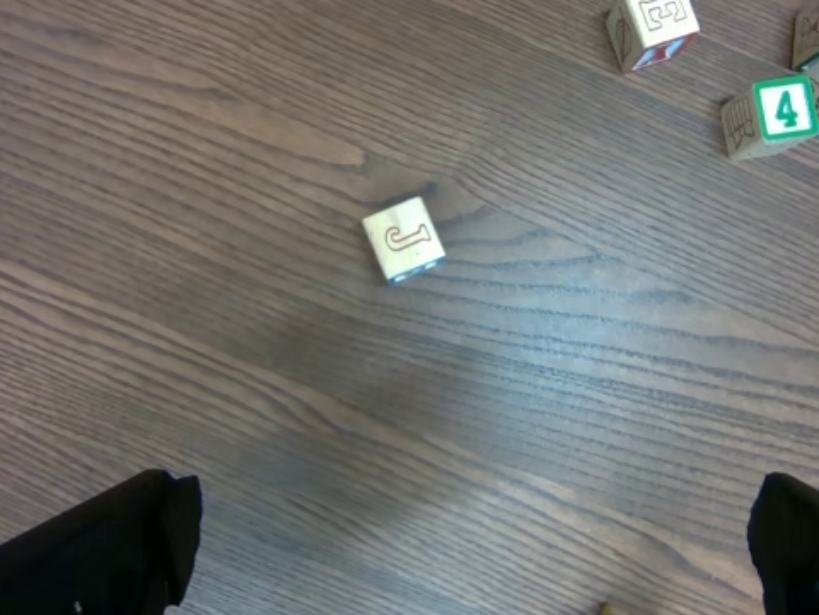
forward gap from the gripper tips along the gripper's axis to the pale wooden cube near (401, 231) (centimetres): 17.4
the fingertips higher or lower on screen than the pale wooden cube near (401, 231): lower
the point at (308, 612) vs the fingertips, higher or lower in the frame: lower
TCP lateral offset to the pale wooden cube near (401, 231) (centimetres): left 2.4
